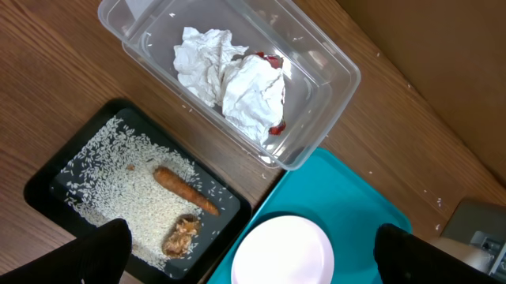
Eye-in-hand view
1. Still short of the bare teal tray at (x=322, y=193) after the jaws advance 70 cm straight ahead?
Nope
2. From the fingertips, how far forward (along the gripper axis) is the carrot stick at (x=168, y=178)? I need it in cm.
Around 25.0 cm
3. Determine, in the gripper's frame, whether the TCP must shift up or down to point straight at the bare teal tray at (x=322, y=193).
Down
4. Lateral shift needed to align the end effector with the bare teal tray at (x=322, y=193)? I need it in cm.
Right 12.5 cm
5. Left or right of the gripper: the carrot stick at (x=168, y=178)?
Left
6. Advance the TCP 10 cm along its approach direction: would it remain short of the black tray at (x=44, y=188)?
Yep
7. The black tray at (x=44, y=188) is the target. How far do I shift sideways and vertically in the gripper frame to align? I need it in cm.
Left 29.9 cm, down 14.6 cm
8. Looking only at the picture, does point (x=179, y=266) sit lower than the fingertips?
Yep
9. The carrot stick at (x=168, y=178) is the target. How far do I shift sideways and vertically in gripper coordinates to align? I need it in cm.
Left 12.9 cm, down 14.5 cm
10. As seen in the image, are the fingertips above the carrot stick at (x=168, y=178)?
Nope
